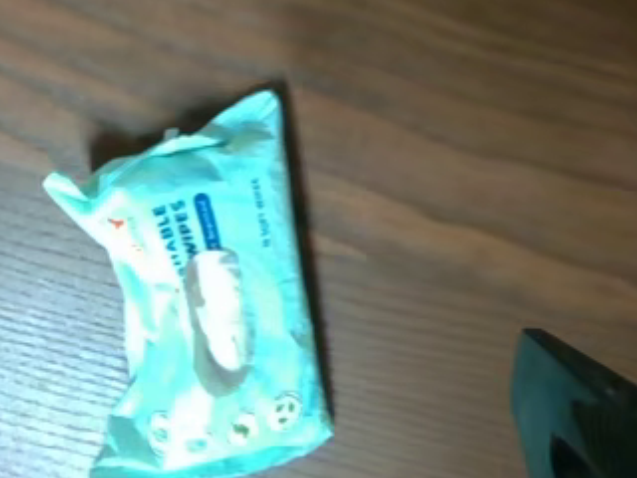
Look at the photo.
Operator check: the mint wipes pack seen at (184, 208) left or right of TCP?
left
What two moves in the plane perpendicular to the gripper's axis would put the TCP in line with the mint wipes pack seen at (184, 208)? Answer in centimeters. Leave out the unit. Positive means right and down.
(-1.5, 2.0)
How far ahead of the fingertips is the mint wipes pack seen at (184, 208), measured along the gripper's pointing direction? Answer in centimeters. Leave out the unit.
9.7
